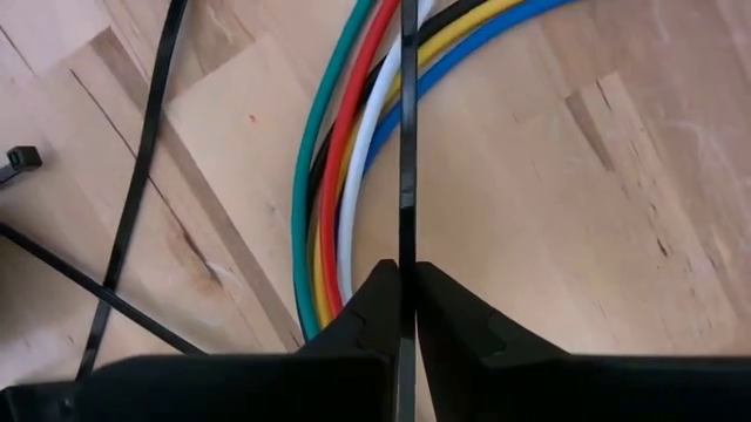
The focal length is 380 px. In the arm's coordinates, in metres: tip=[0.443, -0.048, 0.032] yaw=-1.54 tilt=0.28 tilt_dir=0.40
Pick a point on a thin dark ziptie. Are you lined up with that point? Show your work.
Thin dark ziptie: at (170, 29)
Going straight down, the gripper lands at: (414, 264)
Error right in the picture ≈ -0.079 m
Error up in the picture ≈ 0.077 m
Picture right, in the arm's axes = (cos(yaw), sin(yaw)) = (cos(-1.54), sin(-1.54)) = (0.031, -1.000)
Picture up, in the arm's axes = (-sin(yaw), cos(yaw)) = (1.000, 0.031)
Move = error right × picture right + error up × picture up = -0.079 × (0.031, -1.000) + 0.077 × (1.000, 0.031) = (0.075, 0.081) m
New position = tip + move = (0.443, -0.048) + (0.075, 0.081) = (0.518, 0.033) m
Distance to move = √(0.075² + 0.081²) = 0.110 m
Lined up (within 0.02 m)? 0.110 ≥ 0.02, so no
